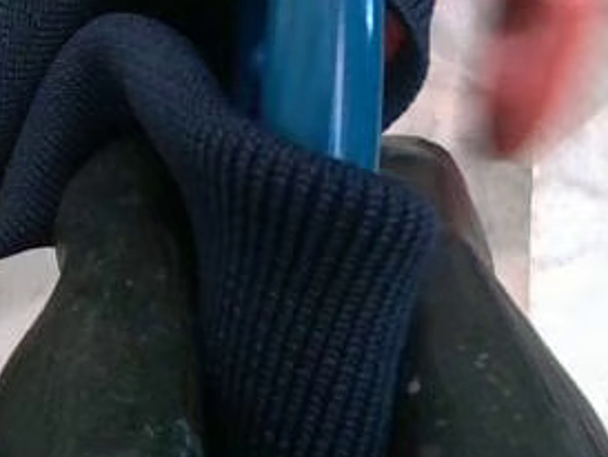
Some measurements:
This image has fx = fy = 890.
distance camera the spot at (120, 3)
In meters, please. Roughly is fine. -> 0.09
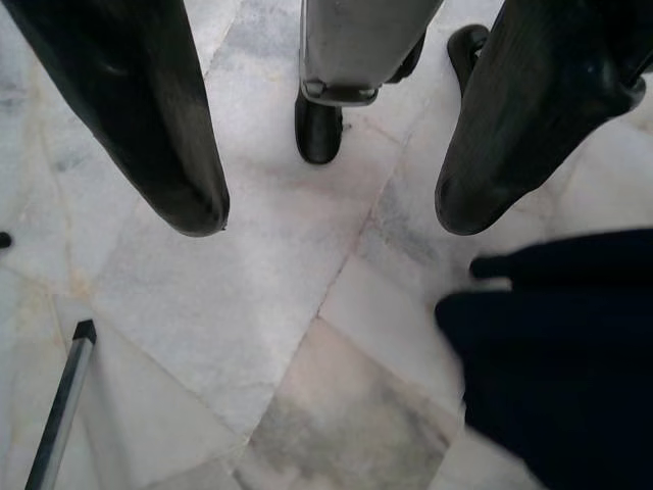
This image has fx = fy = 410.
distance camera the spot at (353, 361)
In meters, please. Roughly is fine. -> 0.65
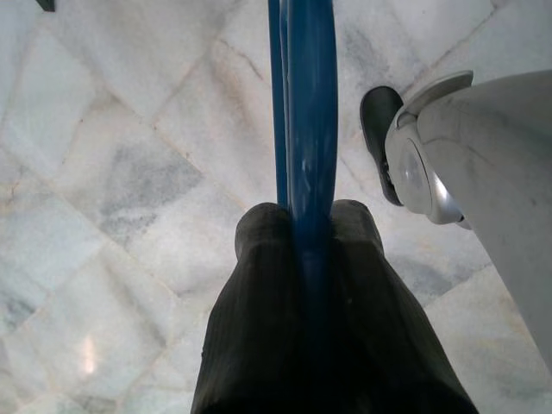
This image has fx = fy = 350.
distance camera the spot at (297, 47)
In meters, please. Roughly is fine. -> 0.07
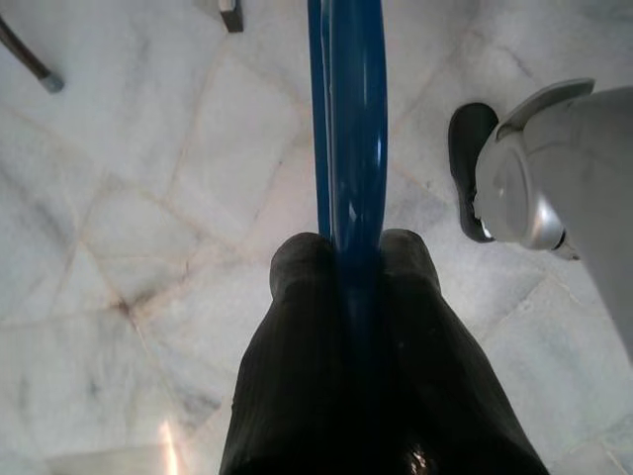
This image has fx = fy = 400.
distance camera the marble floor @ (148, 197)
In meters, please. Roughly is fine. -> 0.63
